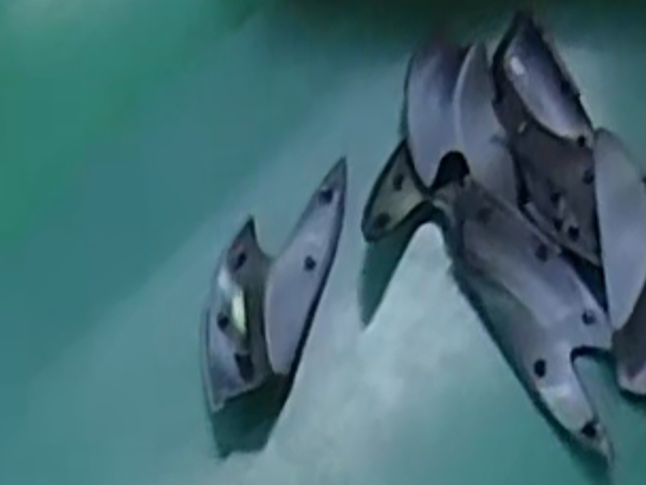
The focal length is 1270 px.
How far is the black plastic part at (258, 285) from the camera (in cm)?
40.6
